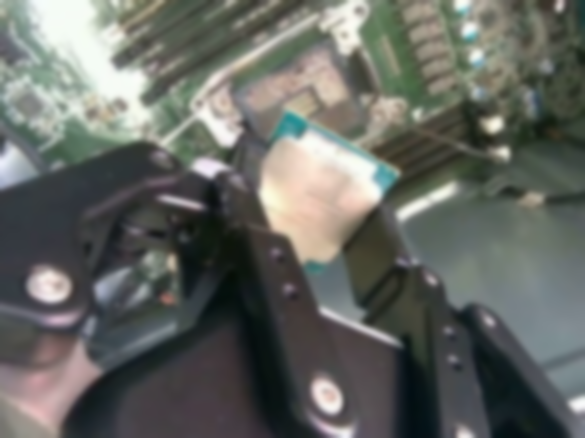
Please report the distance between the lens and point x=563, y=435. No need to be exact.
0.09 metres
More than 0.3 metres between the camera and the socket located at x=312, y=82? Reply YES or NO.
NO
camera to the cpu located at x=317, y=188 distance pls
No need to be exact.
0.14 metres
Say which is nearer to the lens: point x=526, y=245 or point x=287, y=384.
Point x=287, y=384
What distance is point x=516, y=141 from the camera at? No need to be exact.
0.26 metres
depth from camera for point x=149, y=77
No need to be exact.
0.21 metres
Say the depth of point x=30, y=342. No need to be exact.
0.06 metres
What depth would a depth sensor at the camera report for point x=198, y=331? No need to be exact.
0.07 metres
